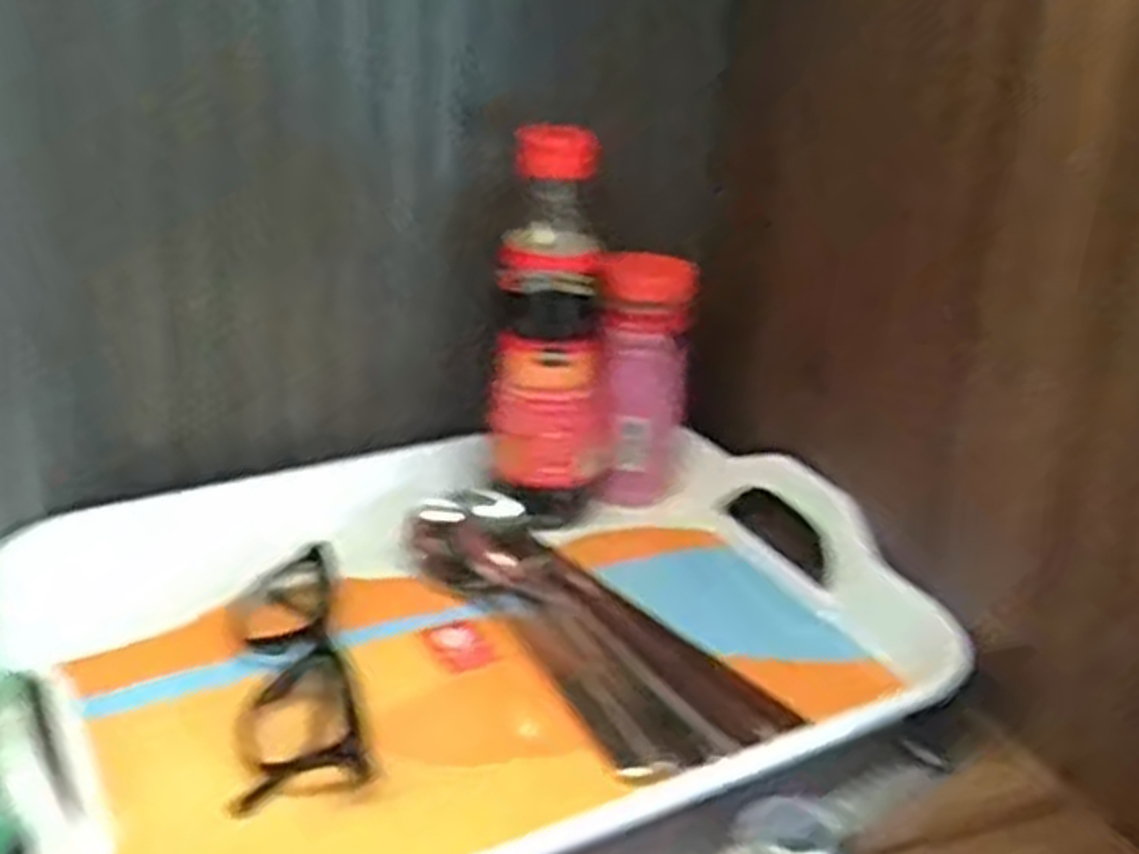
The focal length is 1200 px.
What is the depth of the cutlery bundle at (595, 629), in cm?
53.6
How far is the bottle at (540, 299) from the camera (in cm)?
61.0
